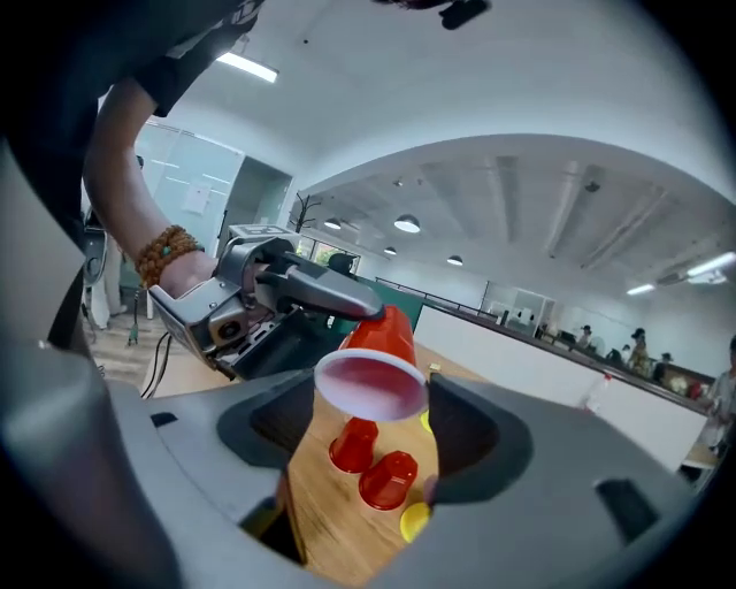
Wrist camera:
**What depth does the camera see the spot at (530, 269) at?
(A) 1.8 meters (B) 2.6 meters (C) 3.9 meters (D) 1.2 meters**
C

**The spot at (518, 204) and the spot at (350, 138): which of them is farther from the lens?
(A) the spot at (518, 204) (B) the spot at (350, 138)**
A

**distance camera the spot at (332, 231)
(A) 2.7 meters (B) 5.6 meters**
B

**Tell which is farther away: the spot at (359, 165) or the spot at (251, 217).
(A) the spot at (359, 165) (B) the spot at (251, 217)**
B

